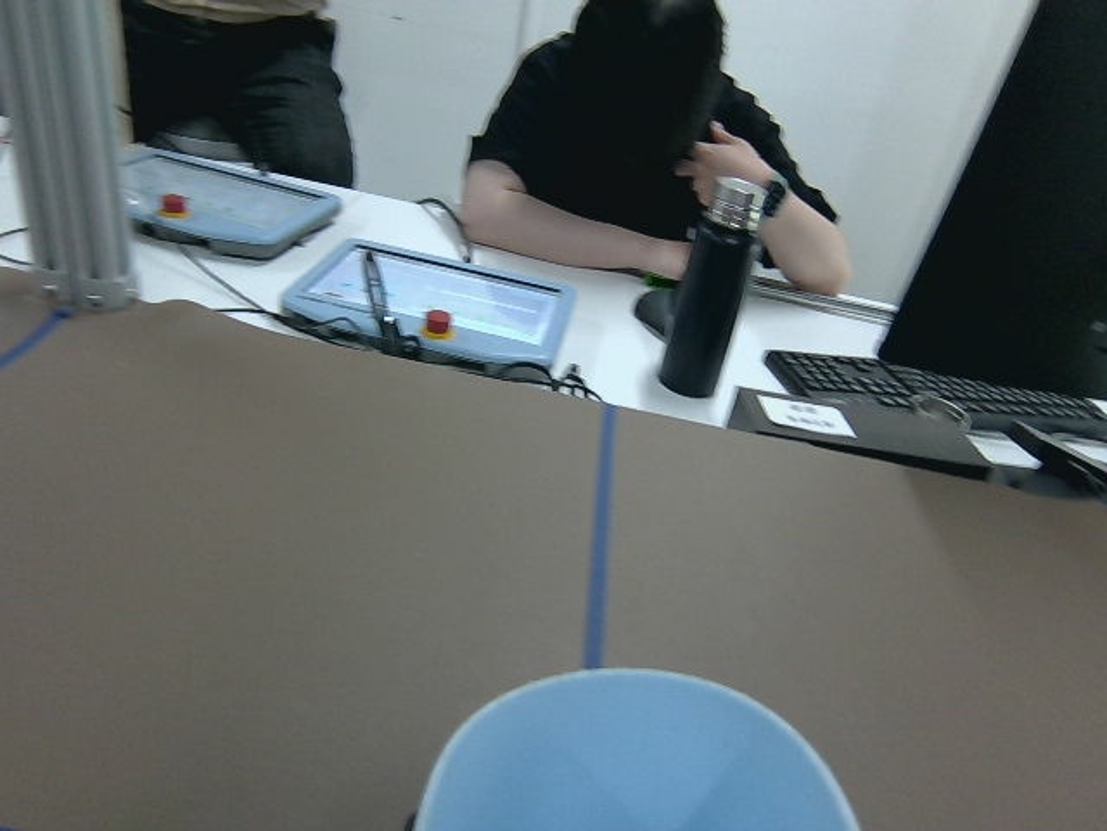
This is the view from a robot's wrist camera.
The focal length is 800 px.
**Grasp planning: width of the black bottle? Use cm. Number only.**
6.4

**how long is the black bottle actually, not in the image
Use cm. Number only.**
23.0

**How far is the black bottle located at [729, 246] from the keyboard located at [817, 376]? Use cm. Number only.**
23.7

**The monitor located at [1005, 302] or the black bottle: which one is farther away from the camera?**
black bottle

